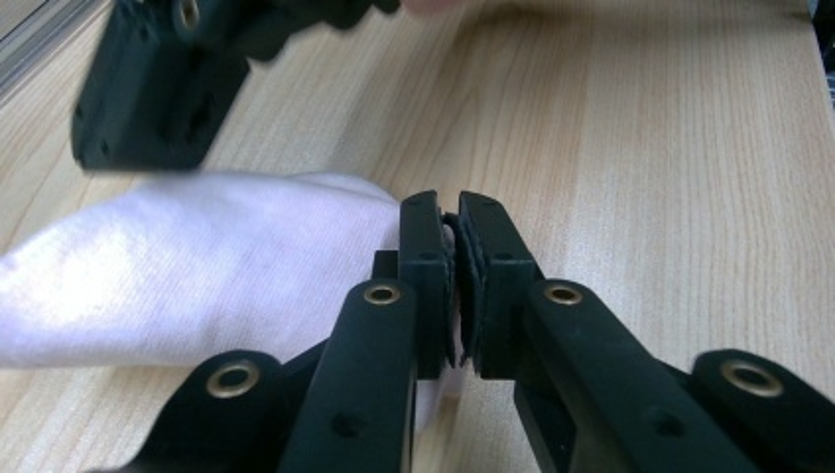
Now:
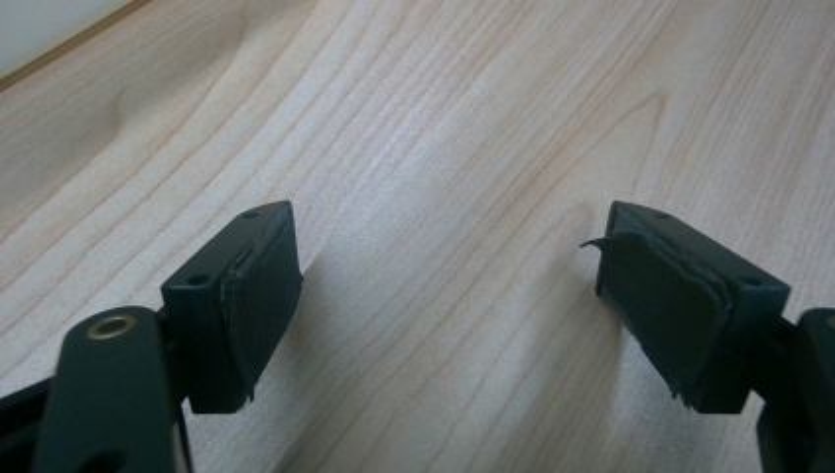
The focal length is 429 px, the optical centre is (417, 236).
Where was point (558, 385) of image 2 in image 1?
out of view
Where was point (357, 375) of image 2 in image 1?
out of view
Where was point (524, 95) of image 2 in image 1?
out of view
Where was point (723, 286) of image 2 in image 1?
on the gripper
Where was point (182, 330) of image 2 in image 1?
on the gripper
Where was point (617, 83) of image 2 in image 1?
out of view
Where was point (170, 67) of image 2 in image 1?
out of view
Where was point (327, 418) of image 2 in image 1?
out of view
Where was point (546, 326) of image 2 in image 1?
out of view
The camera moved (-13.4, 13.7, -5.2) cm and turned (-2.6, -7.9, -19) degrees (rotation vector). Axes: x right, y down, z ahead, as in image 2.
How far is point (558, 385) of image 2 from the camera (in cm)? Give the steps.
Same point in image 1: out of view, so can't triangulate
Estimated depth ≈ 9.4 cm
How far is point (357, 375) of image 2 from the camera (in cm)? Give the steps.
Same point in image 1: out of view, so can't triangulate
Estimated depth ≈ 9.5 cm
